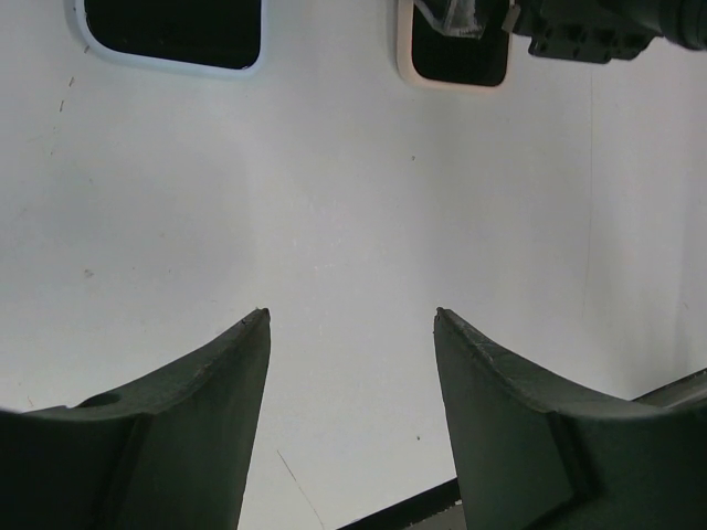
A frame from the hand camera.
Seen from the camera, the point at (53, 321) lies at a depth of 7.5 inches.
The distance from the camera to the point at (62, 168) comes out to 7.2 inches.
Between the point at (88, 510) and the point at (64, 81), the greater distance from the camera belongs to the point at (64, 81).
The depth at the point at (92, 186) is 7.4 inches.
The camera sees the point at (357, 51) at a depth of 9.0 inches.
